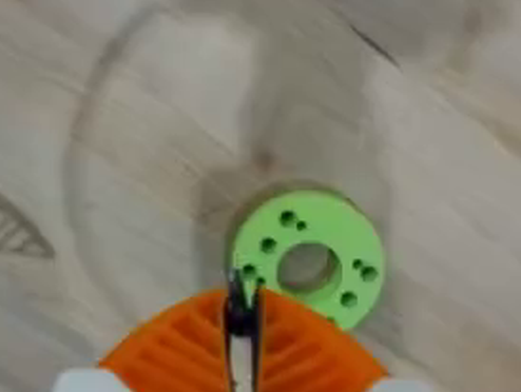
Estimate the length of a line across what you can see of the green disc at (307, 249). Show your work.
True size: about 8.8 cm
Edge pixels: (240, 225), (383, 277)
Size in the image = sqrt((383 - 240)^2 + (277 - 225)^2) = 152 px
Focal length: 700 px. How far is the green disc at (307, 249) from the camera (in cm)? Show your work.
Depth = focal length * true size / size in the image = 700 * 8.8 / 152 = 40.5 cm
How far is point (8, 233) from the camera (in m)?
0.41
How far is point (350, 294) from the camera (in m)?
0.41
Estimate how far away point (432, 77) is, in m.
0.38
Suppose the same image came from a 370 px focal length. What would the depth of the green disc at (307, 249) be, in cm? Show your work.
Depth = focal length * true size / size in the image = 370 * 8.8 / 152 = 21.4 cm
